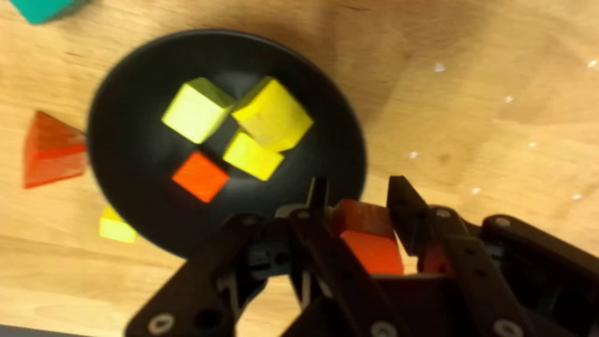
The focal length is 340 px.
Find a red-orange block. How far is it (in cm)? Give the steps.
Position in the image: (200, 177)
Edges: (183, 163), (218, 192)
Apparent span = sqrt((218 - 183)^2 + (192 - 163)^2) = 45 px
True span: about 3.4 cm
Distance from the camera = focal length * true span / apparent span = 340 * 3.4 / 45 = 25.7 cm
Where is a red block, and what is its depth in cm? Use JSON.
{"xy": [374, 253], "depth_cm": 13.7}
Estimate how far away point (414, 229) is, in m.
0.135
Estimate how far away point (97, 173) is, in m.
0.212
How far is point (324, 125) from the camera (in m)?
0.244
